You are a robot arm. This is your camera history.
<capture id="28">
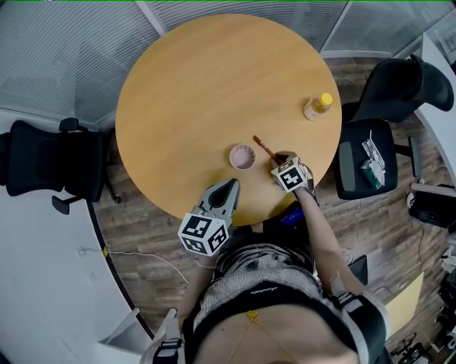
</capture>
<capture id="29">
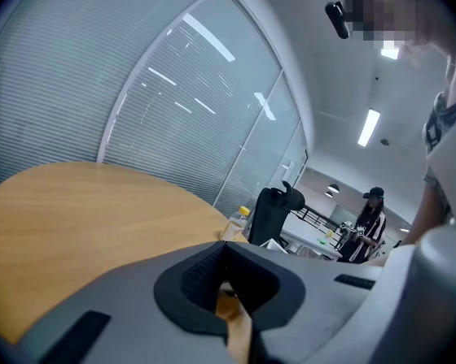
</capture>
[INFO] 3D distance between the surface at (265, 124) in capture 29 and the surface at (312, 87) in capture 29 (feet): 5.5
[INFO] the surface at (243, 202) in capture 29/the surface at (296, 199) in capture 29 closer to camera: surface at (296, 199) in capture 29
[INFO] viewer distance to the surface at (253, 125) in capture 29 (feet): 4.1
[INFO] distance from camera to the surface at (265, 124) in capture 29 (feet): 4.5
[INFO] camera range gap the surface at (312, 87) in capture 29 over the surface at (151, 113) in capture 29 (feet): 3.7
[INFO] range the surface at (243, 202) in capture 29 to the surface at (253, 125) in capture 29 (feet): 3.5
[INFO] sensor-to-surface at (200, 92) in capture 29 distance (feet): 2.5
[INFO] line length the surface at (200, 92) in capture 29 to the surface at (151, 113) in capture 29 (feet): 1.2
